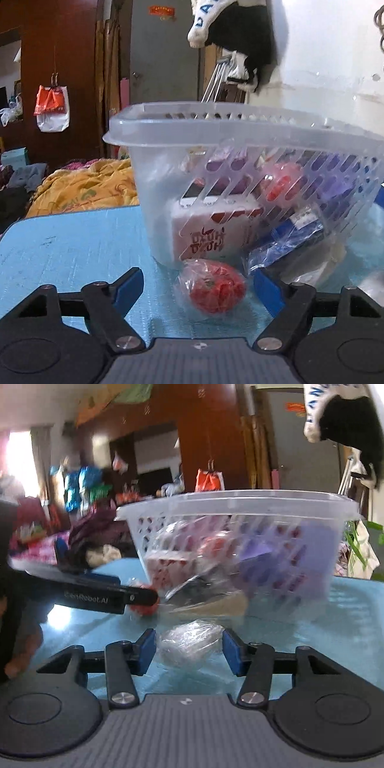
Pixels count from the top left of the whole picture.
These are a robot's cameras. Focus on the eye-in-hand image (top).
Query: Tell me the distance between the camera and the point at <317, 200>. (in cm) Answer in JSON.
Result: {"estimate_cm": 18.3}
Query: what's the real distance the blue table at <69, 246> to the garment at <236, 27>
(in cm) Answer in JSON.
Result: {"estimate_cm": 125.9}
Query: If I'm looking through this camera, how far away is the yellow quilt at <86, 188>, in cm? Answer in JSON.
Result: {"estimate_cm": 94.9}
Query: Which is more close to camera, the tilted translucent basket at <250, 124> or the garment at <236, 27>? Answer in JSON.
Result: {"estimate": "tilted translucent basket"}
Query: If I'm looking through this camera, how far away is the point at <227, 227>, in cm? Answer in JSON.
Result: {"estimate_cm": 18.3}
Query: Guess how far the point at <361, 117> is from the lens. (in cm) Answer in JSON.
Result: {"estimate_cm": 66.9}
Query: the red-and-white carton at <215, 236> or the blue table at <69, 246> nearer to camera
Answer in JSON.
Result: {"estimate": "red-and-white carton"}
